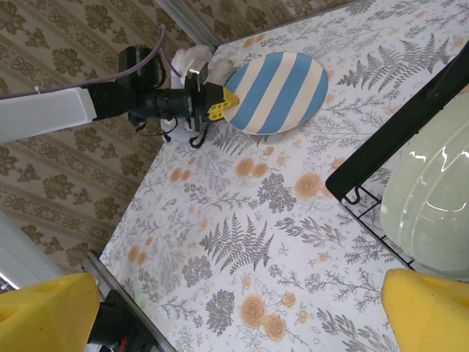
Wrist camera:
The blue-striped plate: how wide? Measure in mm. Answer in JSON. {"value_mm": 179}
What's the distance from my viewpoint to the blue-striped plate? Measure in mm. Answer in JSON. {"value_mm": 546}
